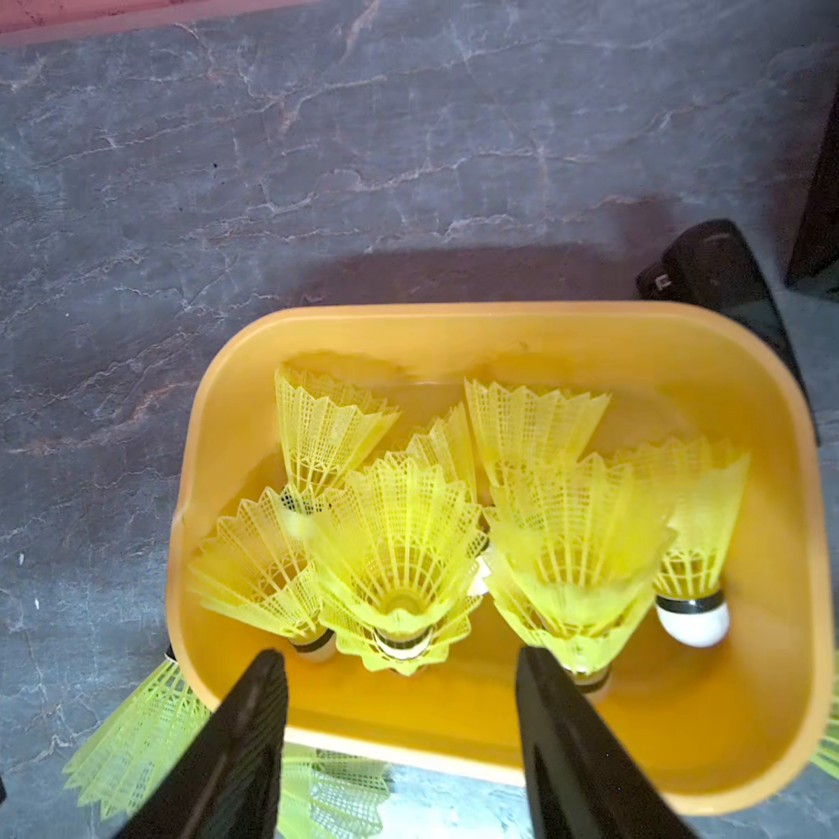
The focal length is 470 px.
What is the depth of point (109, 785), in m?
0.204
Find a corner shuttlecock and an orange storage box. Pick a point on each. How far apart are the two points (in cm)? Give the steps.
Corner shuttlecock: pixel (396, 540), depth ≈ 18.6 cm
Orange storage box: pixel (717, 718), depth ≈ 17.9 cm
Difference across the image ≈ 13.7 cm
Depth difference = 18.6 - 17.9 = 0.7 cm
Total distance = sqrt(difference across the image^2 + depth difference^2) = sqrt(13.7^2 + 0.7^2) = 13.7 cm
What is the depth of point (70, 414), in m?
0.306
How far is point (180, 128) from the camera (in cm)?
33.2
